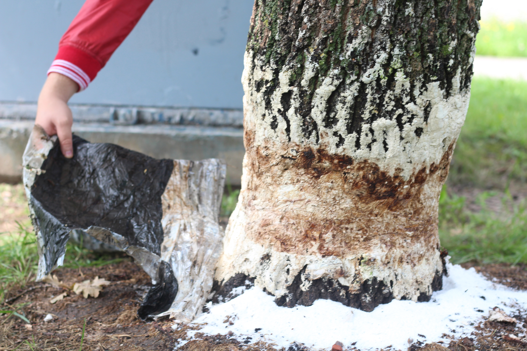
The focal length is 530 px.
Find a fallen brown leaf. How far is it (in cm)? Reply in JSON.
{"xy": [90, 287], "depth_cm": 99.4}
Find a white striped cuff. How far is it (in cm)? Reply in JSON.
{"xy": [70, 72], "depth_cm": 100.8}
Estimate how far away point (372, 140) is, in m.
0.81
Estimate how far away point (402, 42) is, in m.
0.78
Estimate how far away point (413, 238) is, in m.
0.88
